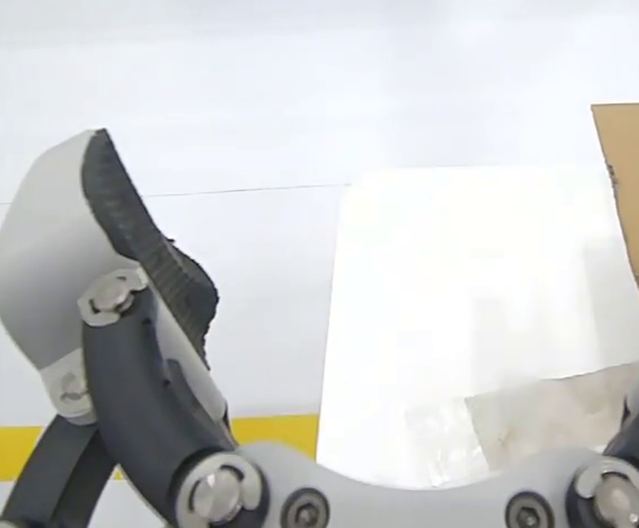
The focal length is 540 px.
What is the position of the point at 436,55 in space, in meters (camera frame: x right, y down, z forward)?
(0.395, -0.714, 1.725)

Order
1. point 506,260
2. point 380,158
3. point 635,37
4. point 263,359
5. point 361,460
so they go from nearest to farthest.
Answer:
point 361,460, point 506,260, point 263,359, point 380,158, point 635,37

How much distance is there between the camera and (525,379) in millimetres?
366

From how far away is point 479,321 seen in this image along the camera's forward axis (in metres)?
0.398

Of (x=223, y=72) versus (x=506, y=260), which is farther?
(x=223, y=72)

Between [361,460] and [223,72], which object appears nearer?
[361,460]

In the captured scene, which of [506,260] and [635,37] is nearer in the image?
[506,260]

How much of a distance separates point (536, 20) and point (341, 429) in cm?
192.7

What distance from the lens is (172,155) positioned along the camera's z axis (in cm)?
156.7

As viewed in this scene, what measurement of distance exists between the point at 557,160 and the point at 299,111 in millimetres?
781

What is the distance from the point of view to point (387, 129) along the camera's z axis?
151.3 centimetres

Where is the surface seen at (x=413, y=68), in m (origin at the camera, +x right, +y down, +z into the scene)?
(0.308, -0.646, 1.688)

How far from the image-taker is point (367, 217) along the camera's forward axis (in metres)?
0.470

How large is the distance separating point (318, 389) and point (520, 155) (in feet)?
2.651

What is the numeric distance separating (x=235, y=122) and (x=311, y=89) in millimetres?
267

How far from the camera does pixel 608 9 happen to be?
1.801 m

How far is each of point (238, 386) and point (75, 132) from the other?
1029mm

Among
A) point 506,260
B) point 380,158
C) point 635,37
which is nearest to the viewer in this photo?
point 506,260

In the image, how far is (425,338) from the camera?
39.7 centimetres

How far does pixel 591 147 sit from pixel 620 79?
0.386m

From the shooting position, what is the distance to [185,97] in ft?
5.672

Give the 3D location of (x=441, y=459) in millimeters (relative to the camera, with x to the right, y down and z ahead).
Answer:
(75, 118, 343)

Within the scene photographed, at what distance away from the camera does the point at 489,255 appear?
1.410 feet
